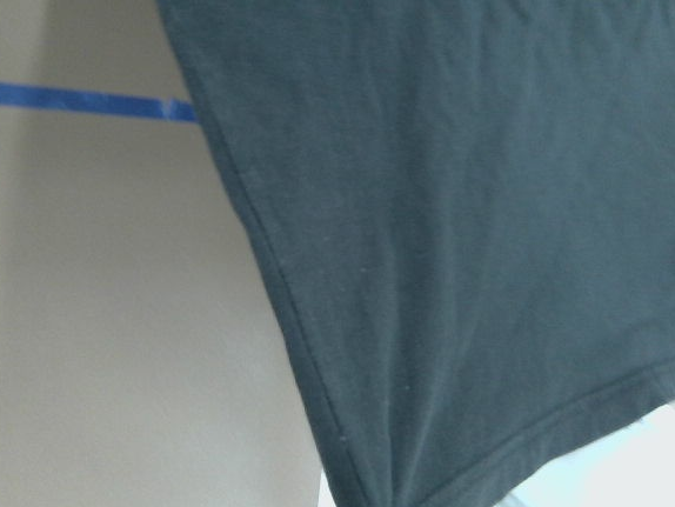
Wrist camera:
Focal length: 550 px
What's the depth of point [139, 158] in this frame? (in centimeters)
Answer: Around 27.3 cm.
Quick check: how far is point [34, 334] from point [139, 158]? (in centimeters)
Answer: Approximately 10.1 cm.
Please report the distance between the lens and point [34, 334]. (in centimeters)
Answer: About 26.9 cm from the camera.
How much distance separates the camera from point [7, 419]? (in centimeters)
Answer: Somewhere near 27.3 cm.
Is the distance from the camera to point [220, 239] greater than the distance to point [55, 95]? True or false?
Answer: true
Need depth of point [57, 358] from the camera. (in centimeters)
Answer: Maybe 27.7 cm.
